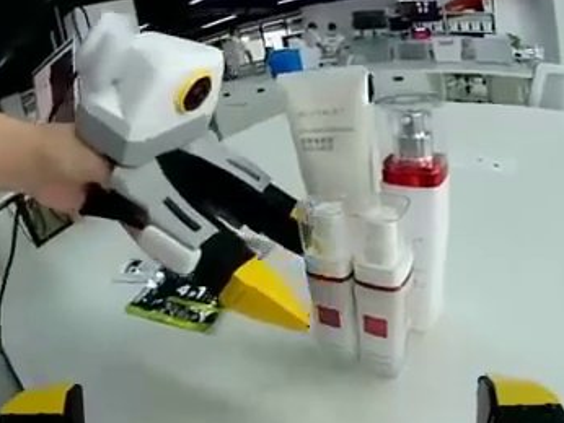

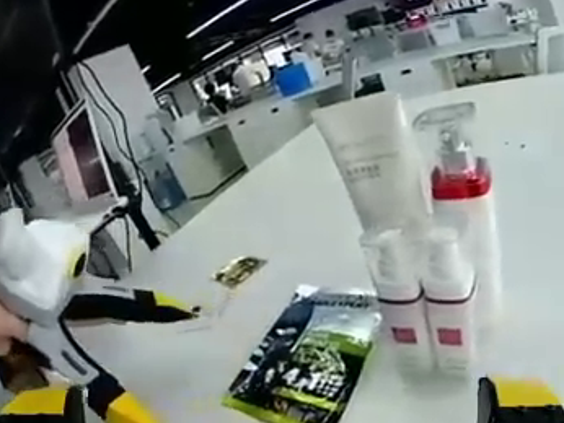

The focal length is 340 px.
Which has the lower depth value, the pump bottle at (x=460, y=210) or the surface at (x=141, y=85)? the pump bottle at (x=460, y=210)
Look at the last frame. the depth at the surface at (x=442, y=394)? ~19.4cm
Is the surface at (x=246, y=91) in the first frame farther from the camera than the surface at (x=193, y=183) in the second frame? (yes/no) no
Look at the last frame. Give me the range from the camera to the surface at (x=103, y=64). ~392.3cm
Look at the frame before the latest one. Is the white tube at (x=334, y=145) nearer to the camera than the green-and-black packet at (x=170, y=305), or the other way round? the white tube
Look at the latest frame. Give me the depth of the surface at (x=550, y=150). ~40.5cm
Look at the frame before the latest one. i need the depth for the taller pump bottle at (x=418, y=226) ~19.1cm
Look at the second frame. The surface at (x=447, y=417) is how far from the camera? ~17.6cm
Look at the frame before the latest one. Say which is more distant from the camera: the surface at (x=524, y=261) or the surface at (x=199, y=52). the surface at (x=524, y=261)
